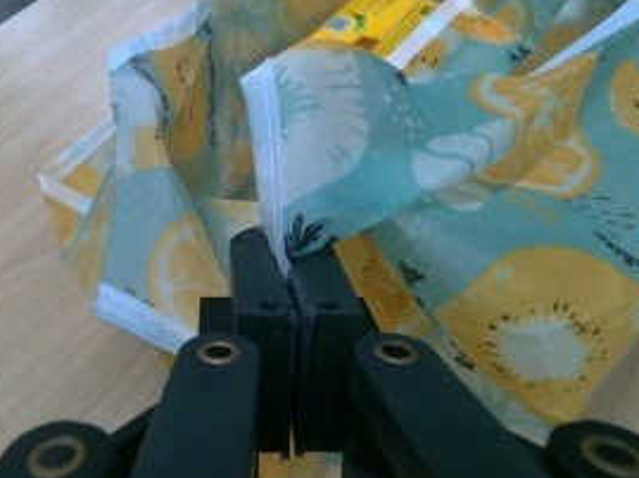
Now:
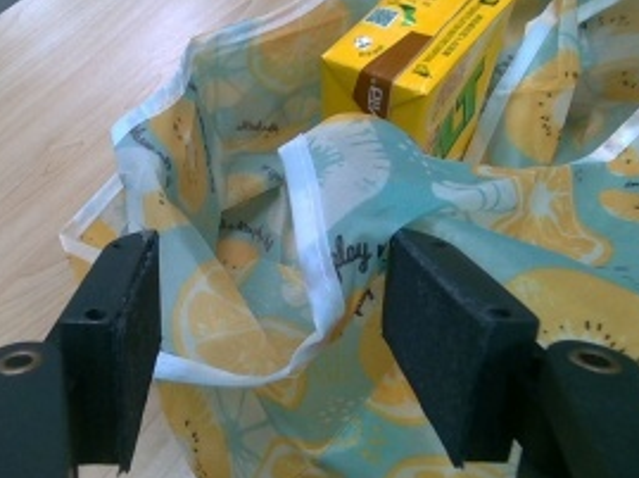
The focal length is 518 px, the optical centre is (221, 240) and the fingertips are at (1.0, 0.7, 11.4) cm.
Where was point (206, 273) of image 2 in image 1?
[193, 224]
